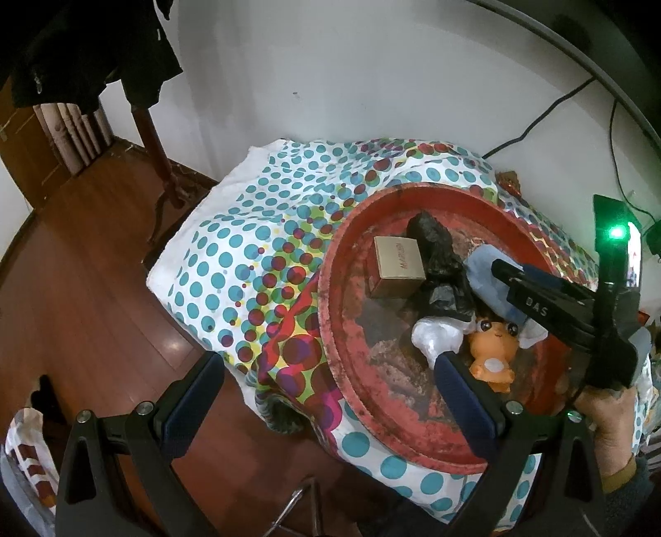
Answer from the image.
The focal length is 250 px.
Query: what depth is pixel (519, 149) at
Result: The camera is 12.6 in from pixel (519, 149).
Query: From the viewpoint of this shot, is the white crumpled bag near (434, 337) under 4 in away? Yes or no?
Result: No.
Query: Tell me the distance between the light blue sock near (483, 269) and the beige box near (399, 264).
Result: Looks like 4.1 in.
